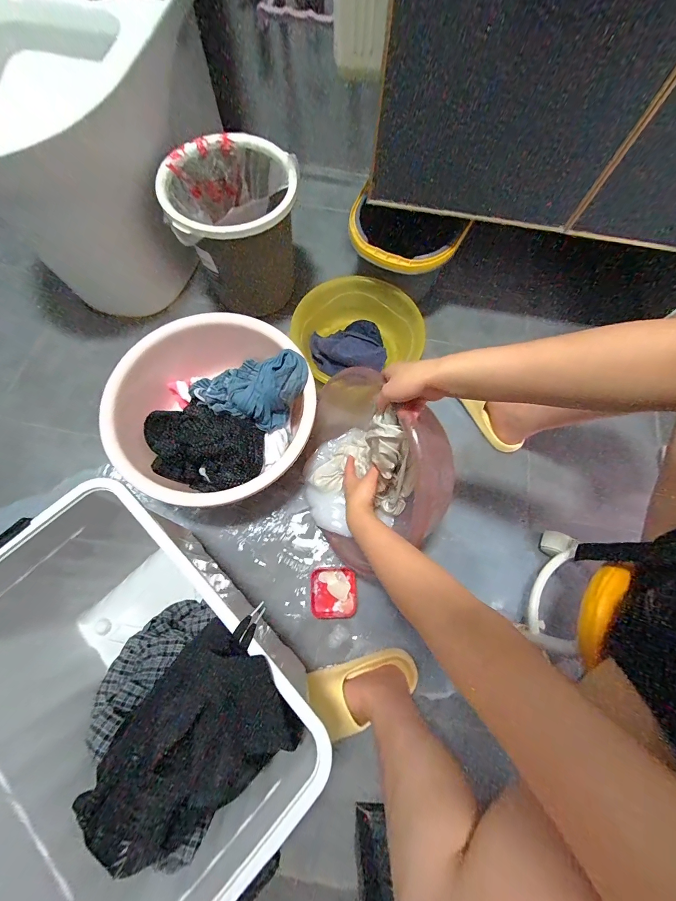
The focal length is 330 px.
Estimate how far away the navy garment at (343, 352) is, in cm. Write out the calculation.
Edge pixels: (310, 350), (386, 350)
Actual size ~ 18.4 cm
Size in pixels = 386 - 310 = 76 px
Distance from the camera = focal length * actual size / size in pixels = 330 * 18.4 / 76 = 79.9 cm
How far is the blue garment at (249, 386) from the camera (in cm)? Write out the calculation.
Edge pixels: (189, 390), (304, 389)
Actual size ~ 23.1 cm
Size in pixels = sqrt((304 - 189)**2 + (390 - 389)**2) = 115 px
Distance from the camera = focal length * actual size / size in pixels = 330 * 23.1 / 115 = 66.3 cm
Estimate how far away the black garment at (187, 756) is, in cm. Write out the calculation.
Edge pixels: (260, 612), (73, 811)
Actual size ~ 38.6 cm
Size in pixels = sqrt((260 - 73)**2 + (811 - 612)**2) = 273 px
Distance from the camera = focal length * actual size / size in pixels = 330 * 38.6 / 273 = 46.7 cm
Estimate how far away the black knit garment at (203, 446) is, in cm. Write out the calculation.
Edge pixels: (145, 440), (264, 440)
Actual size ~ 23.8 cm
Size in pixels = 264 - 145 = 119 px
Distance from the camera = focal length * actual size / size in pixels = 330 * 23.8 / 119 = 66.0 cm
